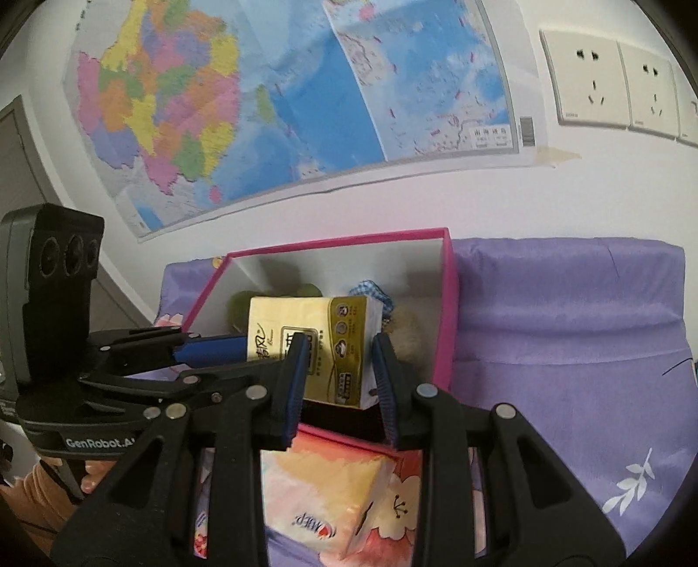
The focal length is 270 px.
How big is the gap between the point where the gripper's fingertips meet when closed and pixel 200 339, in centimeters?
8.7

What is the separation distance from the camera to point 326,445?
16.9 cm

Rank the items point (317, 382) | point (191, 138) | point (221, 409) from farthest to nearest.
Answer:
point (191, 138) → point (317, 382) → point (221, 409)

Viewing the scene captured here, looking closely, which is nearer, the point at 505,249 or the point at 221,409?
the point at 221,409

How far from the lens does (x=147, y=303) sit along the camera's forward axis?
4.059 feet

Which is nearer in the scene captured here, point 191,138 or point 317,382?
point 317,382

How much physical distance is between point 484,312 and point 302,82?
1.004ft

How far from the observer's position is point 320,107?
232 mm

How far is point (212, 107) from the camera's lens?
0.876 ft

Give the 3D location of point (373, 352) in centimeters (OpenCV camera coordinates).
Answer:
(1.5, 3.4, 11.2)

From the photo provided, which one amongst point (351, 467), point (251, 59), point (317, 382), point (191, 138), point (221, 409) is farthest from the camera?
point (191, 138)

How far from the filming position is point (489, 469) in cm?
5.1

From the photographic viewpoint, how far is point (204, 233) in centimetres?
47.4

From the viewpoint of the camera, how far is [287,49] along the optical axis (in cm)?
19.1

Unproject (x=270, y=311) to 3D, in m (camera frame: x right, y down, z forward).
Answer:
(-0.038, 0.021, 0.145)

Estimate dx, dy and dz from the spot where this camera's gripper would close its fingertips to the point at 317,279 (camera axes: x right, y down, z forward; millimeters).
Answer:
(-27, -30, 198)

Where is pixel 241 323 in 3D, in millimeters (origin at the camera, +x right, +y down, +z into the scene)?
(-121, 62, 315)

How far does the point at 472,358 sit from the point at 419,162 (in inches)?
7.73

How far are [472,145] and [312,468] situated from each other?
0.297 m

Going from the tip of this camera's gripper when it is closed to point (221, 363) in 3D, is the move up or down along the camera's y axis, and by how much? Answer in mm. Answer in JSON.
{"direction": "down", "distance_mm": 19}

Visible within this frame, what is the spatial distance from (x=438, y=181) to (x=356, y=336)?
0.197 metres

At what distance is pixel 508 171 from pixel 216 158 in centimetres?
36.2

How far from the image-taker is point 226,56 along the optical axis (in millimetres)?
209

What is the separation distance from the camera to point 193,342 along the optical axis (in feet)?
0.462

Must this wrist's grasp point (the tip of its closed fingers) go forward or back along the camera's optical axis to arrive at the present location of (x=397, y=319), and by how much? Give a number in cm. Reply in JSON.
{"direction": "forward", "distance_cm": 12.5}

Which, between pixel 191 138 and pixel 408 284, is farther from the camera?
pixel 191 138

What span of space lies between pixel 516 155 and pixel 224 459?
28.0 cm
